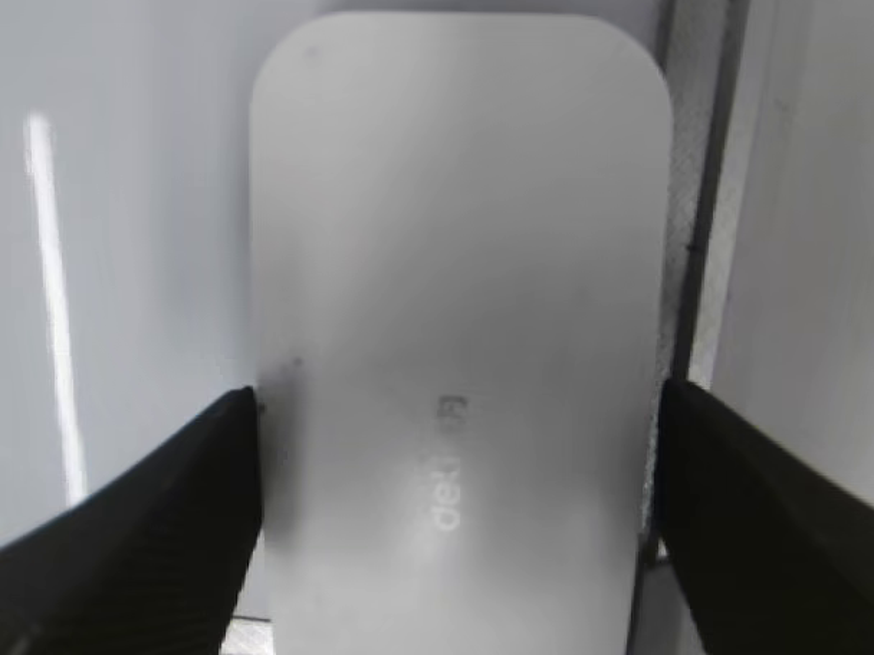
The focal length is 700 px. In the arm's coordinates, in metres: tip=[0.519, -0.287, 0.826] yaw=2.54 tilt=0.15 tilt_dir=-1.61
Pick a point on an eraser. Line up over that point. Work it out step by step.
Eraser: pixel (460, 282)
Spot straight below the gripper: (456, 432)
Offset right in the image ~ 0.001 m
Offset up in the image ~ 0.029 m
Image right, in the arm's axes = (cos(yaw), sin(yaw)) = (cos(2.54), sin(2.54)) = (-0.824, 0.566)
Image up, in the arm's axes = (-sin(yaw), cos(yaw)) = (-0.566, -0.824)
Move = offset right * image right + offset up * image up = 0.001 * (-0.824, 0.566) + 0.029 * (-0.566, -0.824) = (-0.017, -0.023) m
Target = tip + move = (0.519, -0.287) + (-0.017, -0.023) = (0.502, -0.310) m
Distance to move = sqrt((-0.017)**2 + (-0.023)**2) = 0.029 m
Lined up to begin with (within 0.02 m)? 0.029 >= 0.02, so no
